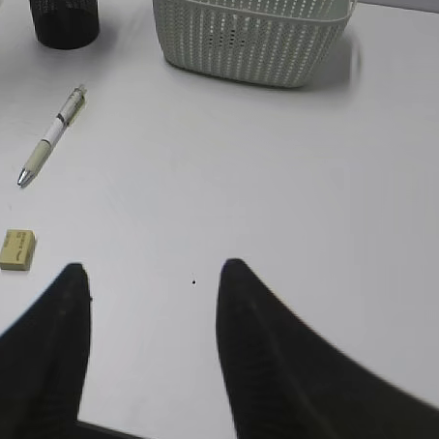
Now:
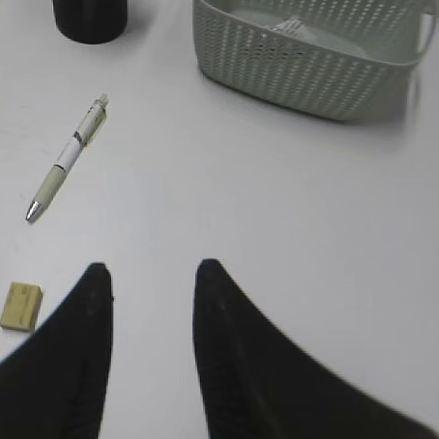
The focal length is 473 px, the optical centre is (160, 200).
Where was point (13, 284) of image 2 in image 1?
[8, 231]
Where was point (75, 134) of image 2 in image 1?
[58, 116]
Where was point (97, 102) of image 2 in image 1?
[76, 90]
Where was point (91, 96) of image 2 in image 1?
[70, 87]
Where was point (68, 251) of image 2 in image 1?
[57, 207]
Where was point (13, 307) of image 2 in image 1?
[9, 248]
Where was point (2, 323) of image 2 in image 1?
[0, 261]
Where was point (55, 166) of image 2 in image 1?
[42, 141]
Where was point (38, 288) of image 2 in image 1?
[31, 234]
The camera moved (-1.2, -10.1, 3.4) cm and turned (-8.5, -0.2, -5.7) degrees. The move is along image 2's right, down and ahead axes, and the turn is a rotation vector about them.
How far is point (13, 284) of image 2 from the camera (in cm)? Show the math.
In image 1: (8, 231)
Lens distortion: small
Corrected for the turn = (8, 231) rotated by (8.5, 0.2, 5.7) degrees = (10, 146)
Parallax in y = 146 - 284 = -138 px
Pixels from centre = 146 - 200 = -54 px
Depth = (focal length * move down - pixels from centre * move ahead) / parallax = (473 * (-10.1) - (-54) * 3.4) / (-138) = (-4777.3 - (-183.6)) / (-138) = -4593.7 / (-138) = 33.3 cm
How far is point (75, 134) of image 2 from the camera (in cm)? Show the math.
In image 1: (58, 116)
Lens distortion: small
Corrected for the turn = (58, 116) rotated by (8.5, 0.2, 5.7) degrees = (68, 31)
Parallax in y = 31 - 134 = -103 px
Pixels from centre = 31 - 200 = -169 px
Depth = (focal length * move down - pixels from centre * move ahead) / parallax = (473 * (-10.1) - (-169) * 3.4) / (-103) = (-4777.3 - (-574.6)) / (-103) = -4202.7 / (-103) = 40.8 cm
